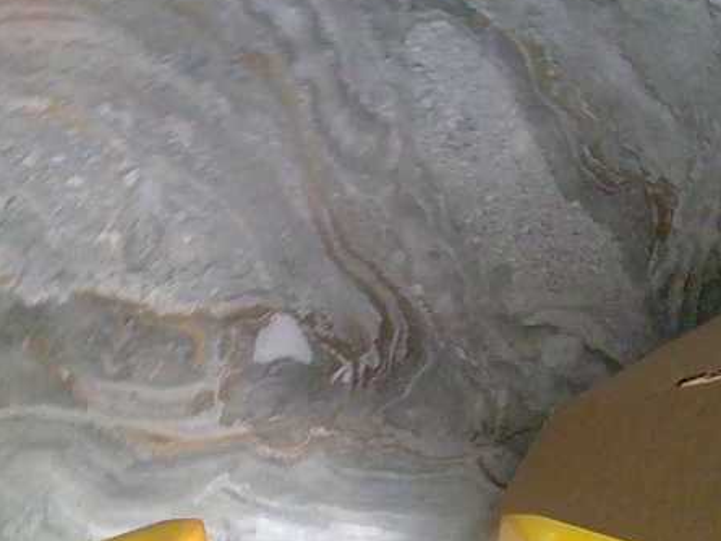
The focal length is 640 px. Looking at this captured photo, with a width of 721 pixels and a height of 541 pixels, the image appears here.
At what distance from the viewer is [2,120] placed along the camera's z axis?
17.2 cm

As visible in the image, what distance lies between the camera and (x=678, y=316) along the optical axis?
321mm

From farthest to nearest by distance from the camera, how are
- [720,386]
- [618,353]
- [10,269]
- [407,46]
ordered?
[618,353]
[407,46]
[720,386]
[10,269]

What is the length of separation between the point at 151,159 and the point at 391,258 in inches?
3.59

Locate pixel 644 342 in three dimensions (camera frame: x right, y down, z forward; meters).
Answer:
(0.137, 0.035, 0.310)

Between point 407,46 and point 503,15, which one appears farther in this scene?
point 503,15

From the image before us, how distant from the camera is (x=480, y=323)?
25.9 centimetres

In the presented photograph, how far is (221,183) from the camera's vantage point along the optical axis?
0.667 feet

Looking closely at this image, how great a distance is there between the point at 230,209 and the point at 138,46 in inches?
2.15

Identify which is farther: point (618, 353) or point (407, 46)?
point (618, 353)

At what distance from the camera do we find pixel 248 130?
0.207m

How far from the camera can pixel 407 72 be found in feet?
0.768

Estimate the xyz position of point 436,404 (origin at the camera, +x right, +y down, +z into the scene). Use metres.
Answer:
(0.030, 0.053, 0.251)

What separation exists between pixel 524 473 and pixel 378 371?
0.259ft

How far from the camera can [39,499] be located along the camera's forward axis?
18.2 centimetres

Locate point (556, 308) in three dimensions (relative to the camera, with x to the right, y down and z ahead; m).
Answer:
(0.085, 0.017, 0.280)

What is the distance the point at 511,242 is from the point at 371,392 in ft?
0.281

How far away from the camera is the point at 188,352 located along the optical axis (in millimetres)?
201

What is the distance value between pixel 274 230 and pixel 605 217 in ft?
0.520

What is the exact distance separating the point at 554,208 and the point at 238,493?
0.173 m

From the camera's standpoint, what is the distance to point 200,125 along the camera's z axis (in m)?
0.199

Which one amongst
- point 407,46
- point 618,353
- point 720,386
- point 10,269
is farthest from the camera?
point 618,353
